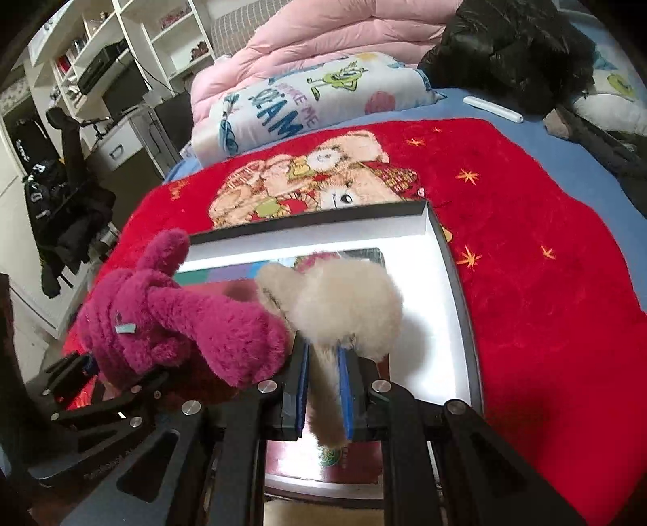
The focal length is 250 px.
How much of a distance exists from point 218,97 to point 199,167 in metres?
0.462

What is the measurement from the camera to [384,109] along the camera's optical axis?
0.460 meters

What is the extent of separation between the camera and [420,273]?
18.2 cm

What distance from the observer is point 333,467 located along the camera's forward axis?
11.3cm

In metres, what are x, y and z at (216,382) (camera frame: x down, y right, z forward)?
(0.075, -0.074, 0.151)

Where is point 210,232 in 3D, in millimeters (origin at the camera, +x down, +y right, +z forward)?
(-44, -116, 238)

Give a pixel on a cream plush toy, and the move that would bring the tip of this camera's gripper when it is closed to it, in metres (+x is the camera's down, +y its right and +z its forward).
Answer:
(348,304), offset (-0.025, 0.009, -0.033)

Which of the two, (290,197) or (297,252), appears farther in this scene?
(290,197)

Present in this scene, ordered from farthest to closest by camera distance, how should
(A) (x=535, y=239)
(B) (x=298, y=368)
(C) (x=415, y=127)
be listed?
(C) (x=415, y=127) → (A) (x=535, y=239) → (B) (x=298, y=368)

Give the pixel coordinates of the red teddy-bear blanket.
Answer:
(546, 283)

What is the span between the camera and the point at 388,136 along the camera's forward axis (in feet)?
1.151

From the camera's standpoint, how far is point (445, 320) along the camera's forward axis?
0.490ft

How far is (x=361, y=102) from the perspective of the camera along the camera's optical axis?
1.469 feet

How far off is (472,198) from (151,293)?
11.37 inches

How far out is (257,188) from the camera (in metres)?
0.343

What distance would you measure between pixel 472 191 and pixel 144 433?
0.325 meters

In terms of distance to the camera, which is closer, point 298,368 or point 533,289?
point 298,368

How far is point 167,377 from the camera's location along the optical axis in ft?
0.380

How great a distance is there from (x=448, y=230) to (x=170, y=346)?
235 mm
